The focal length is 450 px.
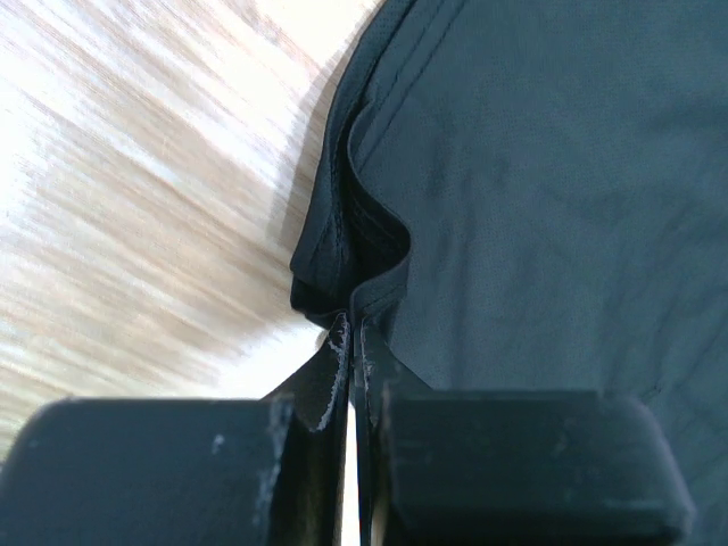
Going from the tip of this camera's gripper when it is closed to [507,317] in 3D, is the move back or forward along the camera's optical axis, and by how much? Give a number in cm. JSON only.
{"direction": "forward", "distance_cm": 4.8}

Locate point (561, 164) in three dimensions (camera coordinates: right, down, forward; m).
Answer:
(0.081, -0.046, 0.183)

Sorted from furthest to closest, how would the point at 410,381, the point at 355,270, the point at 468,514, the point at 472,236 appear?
the point at 472,236
the point at 355,270
the point at 410,381
the point at 468,514

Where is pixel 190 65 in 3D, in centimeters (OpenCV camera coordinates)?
(-4.8, -5.8, 12.2)

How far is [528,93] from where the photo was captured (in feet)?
0.550

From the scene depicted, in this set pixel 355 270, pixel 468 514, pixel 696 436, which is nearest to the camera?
pixel 468 514

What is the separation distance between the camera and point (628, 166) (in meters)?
0.197

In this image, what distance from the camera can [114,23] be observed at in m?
0.113

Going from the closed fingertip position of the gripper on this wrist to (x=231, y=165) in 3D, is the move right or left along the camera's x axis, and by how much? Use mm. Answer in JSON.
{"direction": "left", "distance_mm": 37}

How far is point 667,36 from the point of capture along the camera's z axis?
0.596 ft

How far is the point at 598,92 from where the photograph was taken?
179 millimetres

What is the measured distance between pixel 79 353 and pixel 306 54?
11.3cm

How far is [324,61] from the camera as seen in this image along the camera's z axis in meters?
0.135

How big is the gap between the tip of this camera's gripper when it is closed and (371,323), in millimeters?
12

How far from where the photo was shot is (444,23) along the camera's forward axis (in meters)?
0.147

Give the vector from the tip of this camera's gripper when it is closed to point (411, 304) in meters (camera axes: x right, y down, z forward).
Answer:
(0.021, -0.007, 0.027)

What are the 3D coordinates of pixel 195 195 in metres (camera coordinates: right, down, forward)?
(-0.051, -0.024, 0.132)

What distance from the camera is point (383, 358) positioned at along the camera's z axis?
10.9cm

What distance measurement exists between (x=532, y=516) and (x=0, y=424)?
0.524 feet

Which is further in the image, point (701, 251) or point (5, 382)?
point (701, 251)

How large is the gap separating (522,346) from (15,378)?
0.627 feet

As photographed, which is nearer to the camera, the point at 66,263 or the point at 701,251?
the point at 66,263

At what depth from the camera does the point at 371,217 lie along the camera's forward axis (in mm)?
150

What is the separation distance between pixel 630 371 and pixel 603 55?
0.533ft

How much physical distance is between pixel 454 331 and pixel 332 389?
0.108 metres

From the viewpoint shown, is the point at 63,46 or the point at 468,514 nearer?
the point at 468,514
